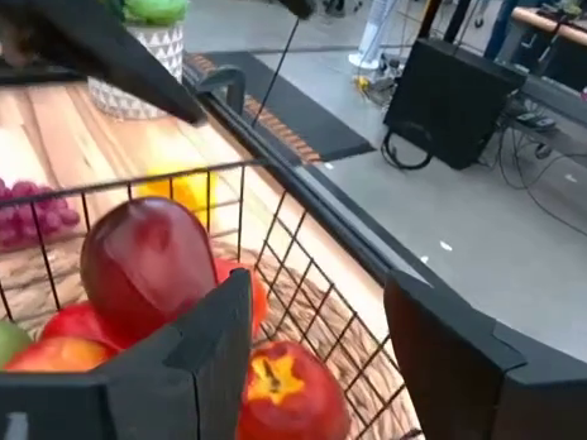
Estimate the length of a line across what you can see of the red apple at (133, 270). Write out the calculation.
Actual size ≈ 7.6 cm
Opposite edges: (90, 300), (201, 226)
Size in the image = √((201 - 90)² + (300 - 226)²) = 133 px
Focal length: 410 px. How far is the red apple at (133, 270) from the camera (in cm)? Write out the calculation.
Distance from the camera = focal length · actual size / size in the image = 410 · 7.6 / 133 = 23.4 cm
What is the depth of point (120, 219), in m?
0.238
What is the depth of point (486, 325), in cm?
7.2
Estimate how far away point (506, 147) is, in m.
2.809
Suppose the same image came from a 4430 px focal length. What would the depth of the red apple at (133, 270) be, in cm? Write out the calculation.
Distance from the camera = focal length · actual size / size in the image = 4430 · 7.6 / 133 = 253.1 cm
